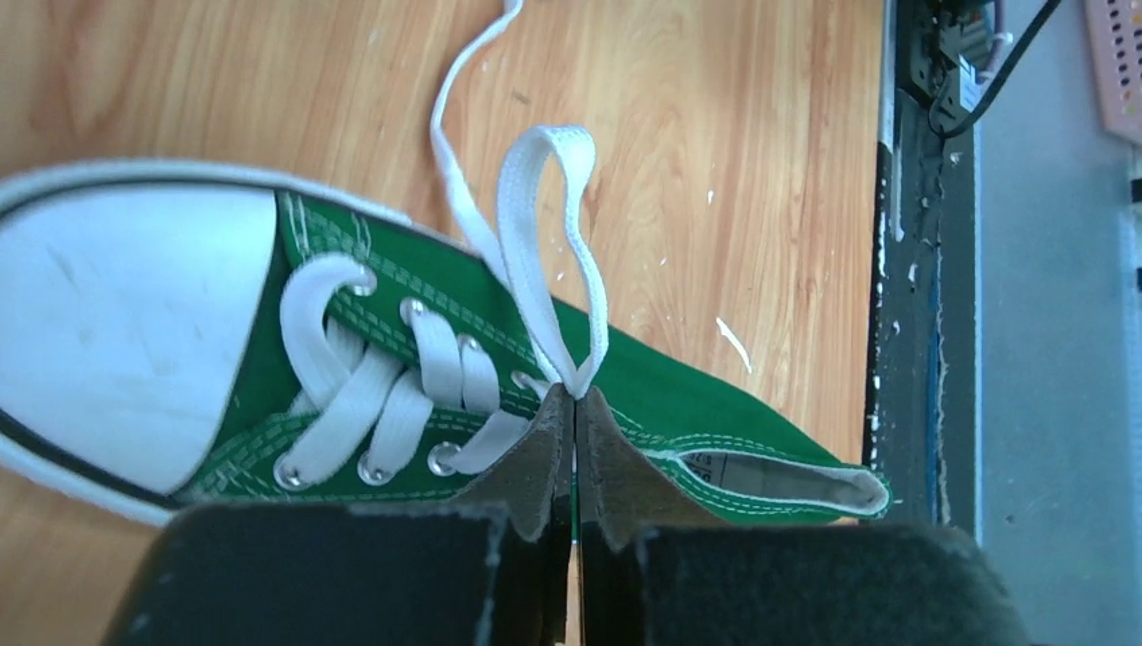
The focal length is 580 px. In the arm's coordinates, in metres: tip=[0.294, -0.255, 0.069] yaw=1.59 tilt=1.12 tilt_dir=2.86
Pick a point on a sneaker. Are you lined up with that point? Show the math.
Sneaker: pixel (267, 349)
Going straight down, the gripper lands at: (481, 399)
Offset right in the picture: about -0.070 m
Offset up in the picture: about 0.008 m
Picture right, in the arm's axes = (cos(yaw), sin(yaw)) = (cos(1.59), sin(1.59)) = (-0.019, 1.000)
Picture up, in the arm's axes = (-sin(yaw), cos(yaw)) = (-1.000, -0.019)
Move = offset right * picture right + offset up * picture up = -0.070 * (-0.019, 1.000) + 0.008 * (-1.000, -0.019) = (-0.007, -0.070) m
Goal = tip + move = (0.294, -0.255) + (-0.007, -0.070) = (0.287, -0.325) m
Length of the move = sqrt((-0.007)^2 + (-0.070)^2) = 0.070 m
Lined up (within 0.02 m)? 0.070 >= 0.02, so no
